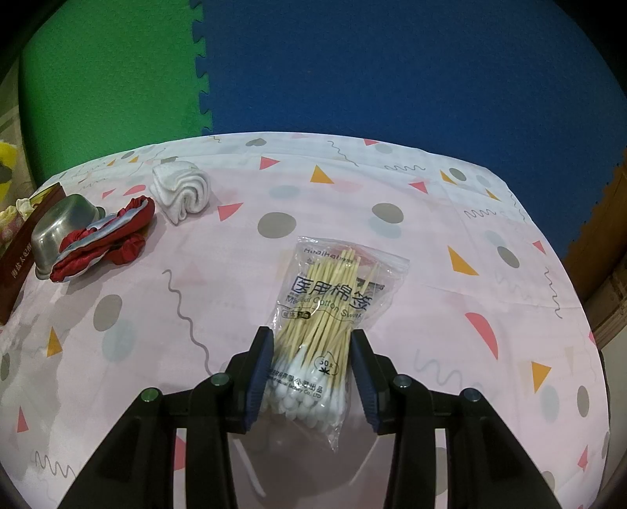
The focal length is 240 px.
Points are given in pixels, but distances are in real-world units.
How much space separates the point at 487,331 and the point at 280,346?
14.0 centimetres

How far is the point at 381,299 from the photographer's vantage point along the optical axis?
0.465 feet

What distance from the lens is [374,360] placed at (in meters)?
0.089

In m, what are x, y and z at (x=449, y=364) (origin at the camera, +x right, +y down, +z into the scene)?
(0.083, 0.056, 0.117)

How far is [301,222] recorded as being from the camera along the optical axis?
0.195 meters

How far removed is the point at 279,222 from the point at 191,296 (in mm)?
91

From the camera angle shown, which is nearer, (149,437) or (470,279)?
(149,437)

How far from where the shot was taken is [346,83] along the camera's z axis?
28.3cm

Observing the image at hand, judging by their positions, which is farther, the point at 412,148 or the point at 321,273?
the point at 412,148

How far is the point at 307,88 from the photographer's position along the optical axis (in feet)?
0.971

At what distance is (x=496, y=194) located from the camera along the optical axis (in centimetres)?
27.8

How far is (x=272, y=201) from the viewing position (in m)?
0.215

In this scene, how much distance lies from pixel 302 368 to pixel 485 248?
0.207 meters

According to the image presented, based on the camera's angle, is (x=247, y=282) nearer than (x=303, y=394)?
No

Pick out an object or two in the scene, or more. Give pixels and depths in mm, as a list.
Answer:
- pink patterned cloth [450,234]: 197 mm
- rolled white sock [182,192]: 175 mm

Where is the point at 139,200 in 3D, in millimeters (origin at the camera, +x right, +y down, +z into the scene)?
(-149, -61, 167)

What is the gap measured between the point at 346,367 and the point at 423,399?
0.044 m

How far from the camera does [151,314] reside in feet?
0.432
